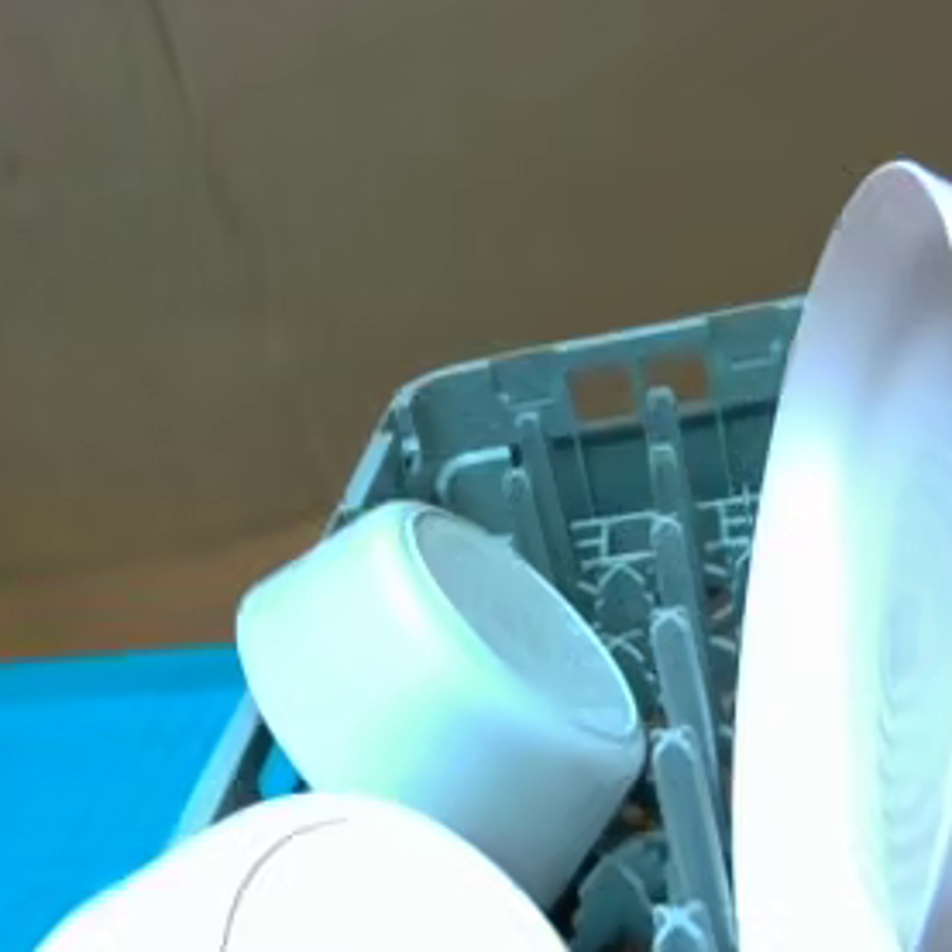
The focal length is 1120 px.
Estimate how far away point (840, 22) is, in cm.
51.1
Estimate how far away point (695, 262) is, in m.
0.569
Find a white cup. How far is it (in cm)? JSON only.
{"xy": [431, 671], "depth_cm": 25.6}
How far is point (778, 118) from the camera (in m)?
0.533
